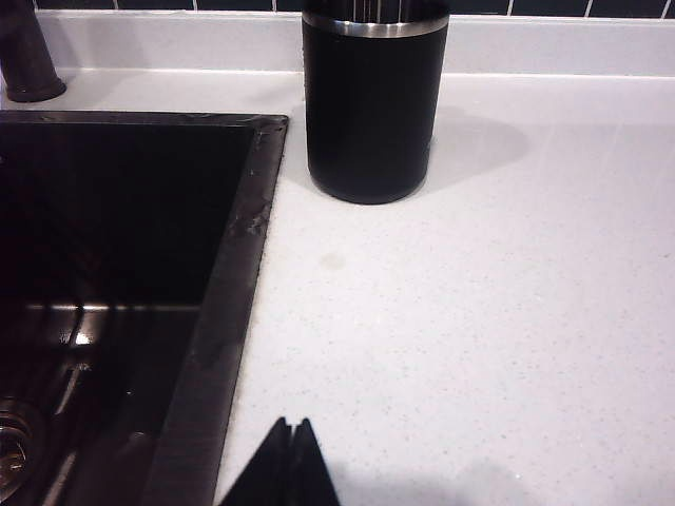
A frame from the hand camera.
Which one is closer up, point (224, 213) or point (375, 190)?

point (375, 190)

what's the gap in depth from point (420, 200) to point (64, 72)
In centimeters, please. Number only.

17.0

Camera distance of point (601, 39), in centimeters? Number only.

47.9

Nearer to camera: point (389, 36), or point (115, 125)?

point (389, 36)

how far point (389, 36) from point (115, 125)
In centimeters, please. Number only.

25.0

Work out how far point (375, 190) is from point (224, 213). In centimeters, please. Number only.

18.3

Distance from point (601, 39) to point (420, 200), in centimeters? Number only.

31.5

